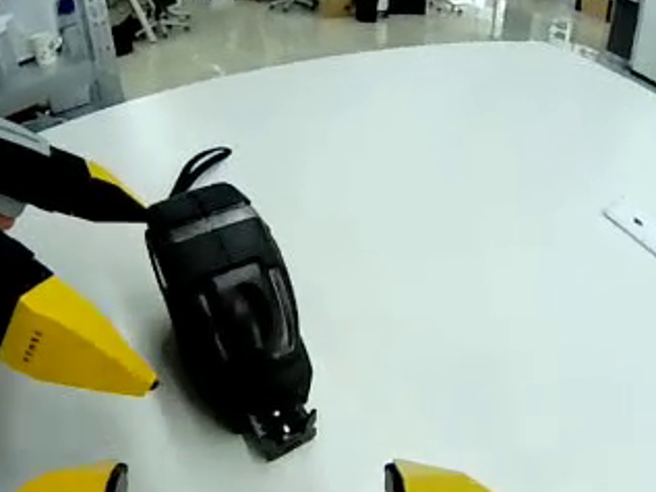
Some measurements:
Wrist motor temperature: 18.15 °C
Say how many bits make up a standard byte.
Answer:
Eight bits
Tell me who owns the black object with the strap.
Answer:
Can't tell from the photo
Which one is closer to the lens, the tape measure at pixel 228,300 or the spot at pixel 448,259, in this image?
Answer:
The tape measure at pixel 228,300.
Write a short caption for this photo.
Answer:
Robot grippers around a strapped black object
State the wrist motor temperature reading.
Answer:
18.15 °C
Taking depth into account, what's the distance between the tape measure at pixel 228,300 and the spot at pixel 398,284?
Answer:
0.123 metres.
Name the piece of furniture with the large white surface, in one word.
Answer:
Table
